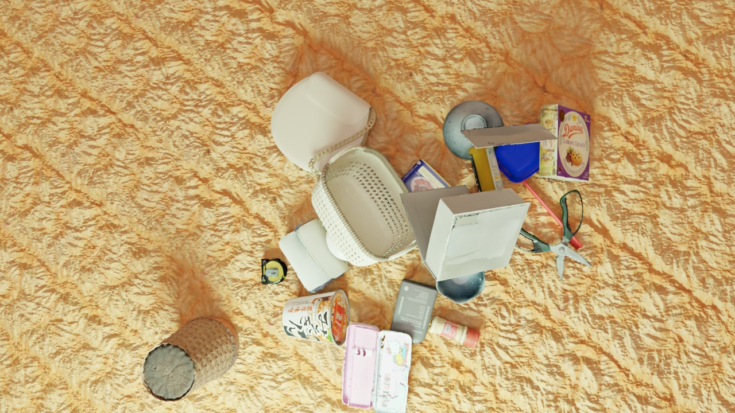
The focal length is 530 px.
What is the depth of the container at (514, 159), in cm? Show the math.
Edges: (495, 154), (539, 154)
True size across the line of sight: about 9.6 cm
Apparent size = 539 - 495 = 44 px
Depth = focal length * true size / apparent size = 530 * 9.6 / 44 = 115.6 cm
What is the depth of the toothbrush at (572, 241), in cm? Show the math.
Edges: (523, 180), (580, 248)
True size across the line of sight: about 19.3 cm
Apparent size = sqrt((580 - 523)^2 + (248 - 180)^2) = 89 px
Depth = focal length * true size / apparent size = 530 * 19.3 / 89 = 114.9 cm
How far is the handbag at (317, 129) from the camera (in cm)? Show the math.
Edges: (284, 93), (361, 146)
True size across the line of sight: about 21.1 cm
Apparent size = sqrt((361 - 284)^2 + (146 - 93)^2) = 93 px
Depth = focal length * true size / apparent size = 530 * 21.1 / 93 = 120.2 cm
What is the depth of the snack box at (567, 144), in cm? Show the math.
Edges: (564, 106), (562, 180)
True size across the line of sight: about 15.4 cm
Apparent size = sqrt((564 - 562)^2 + (180 - 106)^2) = 74 px
Depth = focal length * true size / apparent size = 530 * 15.4 / 74 = 110.3 cm
